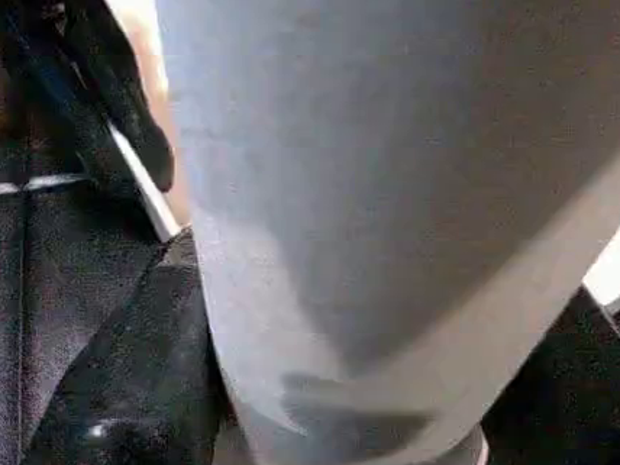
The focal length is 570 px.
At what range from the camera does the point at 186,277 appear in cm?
8.8

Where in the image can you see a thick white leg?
[412,109]

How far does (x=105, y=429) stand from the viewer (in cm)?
6.5

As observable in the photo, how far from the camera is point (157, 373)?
0.073 m

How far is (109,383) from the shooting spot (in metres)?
0.071

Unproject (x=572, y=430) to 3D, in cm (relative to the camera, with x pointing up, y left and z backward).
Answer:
(-2.5, -3.4, -7.6)

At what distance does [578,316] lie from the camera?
8.3 centimetres

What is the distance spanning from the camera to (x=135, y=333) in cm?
7.8

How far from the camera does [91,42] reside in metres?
0.175

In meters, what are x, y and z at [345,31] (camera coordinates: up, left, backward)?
(0.014, -0.002, -0.040)

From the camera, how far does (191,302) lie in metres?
0.084
